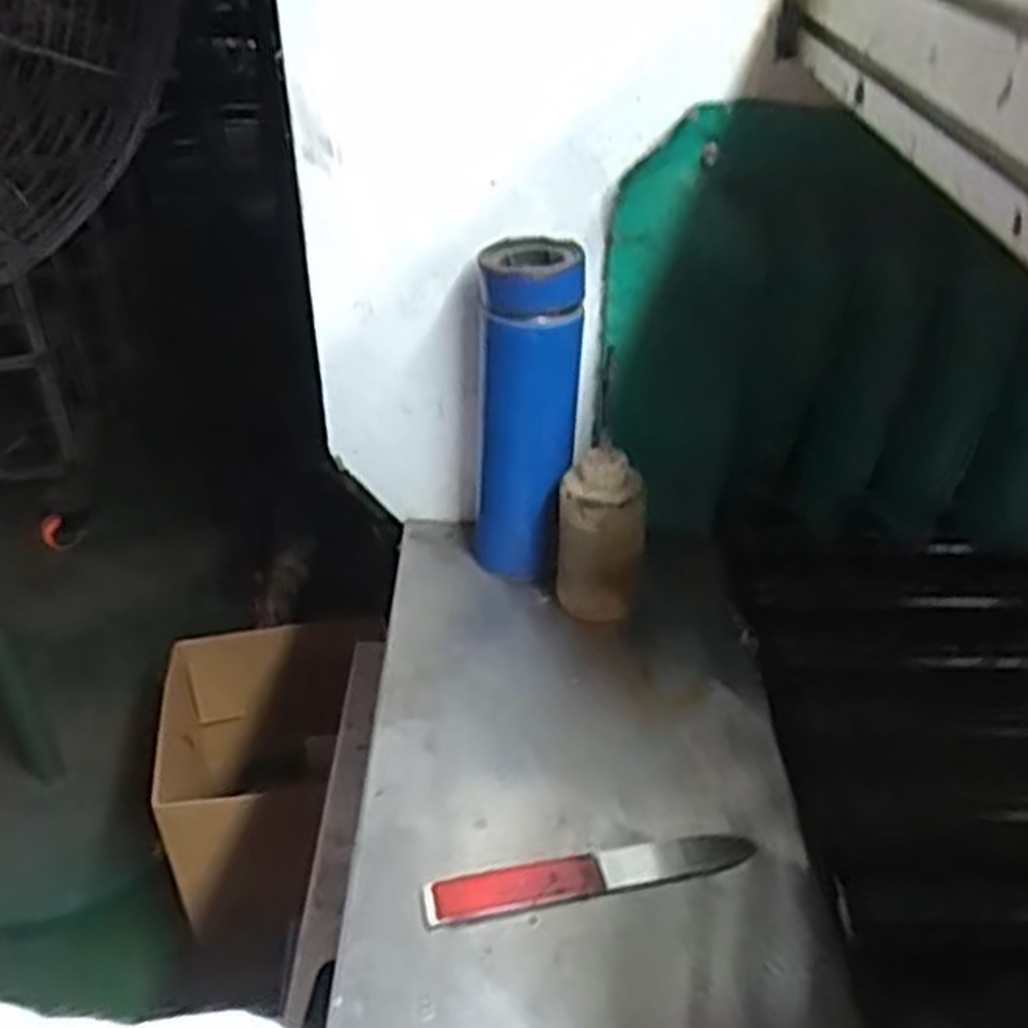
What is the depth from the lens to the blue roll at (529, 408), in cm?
64.3
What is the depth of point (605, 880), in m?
0.489
